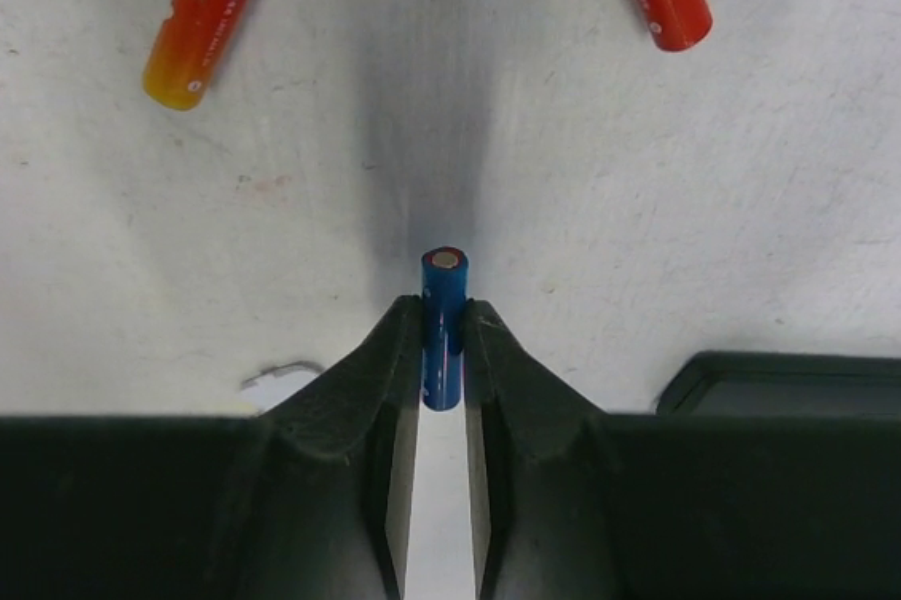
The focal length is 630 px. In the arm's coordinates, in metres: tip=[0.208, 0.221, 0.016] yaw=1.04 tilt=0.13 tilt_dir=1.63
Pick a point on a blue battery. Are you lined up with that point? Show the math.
Blue battery: pixel (444, 267)
Spot straight below the gripper: (440, 313)
Offset right in the image ≈ 0.001 m
Offset up in the image ≈ 0.018 m
Image right, in the arm's axes = (cos(yaw), sin(yaw)) = (cos(1.04), sin(1.04)) = (0.506, 0.862)
Image up, in the arm's axes = (-sin(yaw), cos(yaw)) = (-0.862, 0.506)
Move = offset right × image right + offset up × image up = 0.001 × (0.506, 0.862) + 0.018 × (-0.862, 0.506) = (-0.015, 0.010) m
Goal = tip + move = (0.208, 0.221) + (-0.015, 0.010) = (0.193, 0.231) m
Distance to move = √((-0.015)² + 0.010²) = 0.018 m
Lined up (within 0.02 m)? 0.018 < 0.02, so yes
